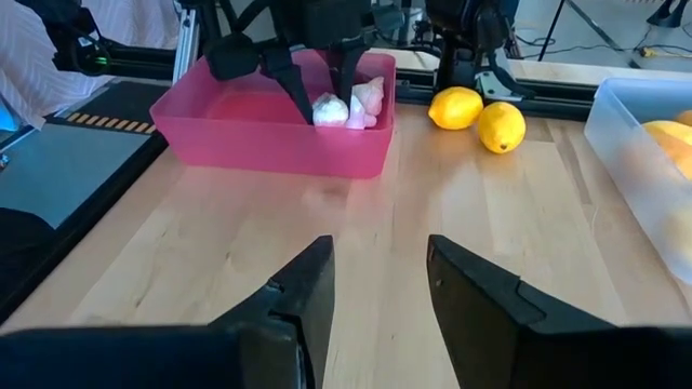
Q1. Would the centre of the photo get closer to the pink-red plastic tray at (231,124) if the pink-red plastic tray at (231,124) were nudged slightly leftward?
A1. No

Q2. Imagine arms parked at each side of the frame. Which arm, left or right, would need to stretch more to reach the yellow lemon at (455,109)?
A2. Left

